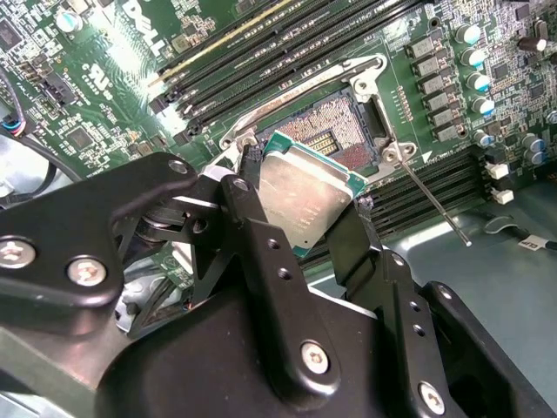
[INFO] pixel of the cpu: [306, 198]
[INFO] depth of point [93, 104] (cm): 18.9
[INFO] point [169, 287] distance from point [188, 84] (cm): 16.6
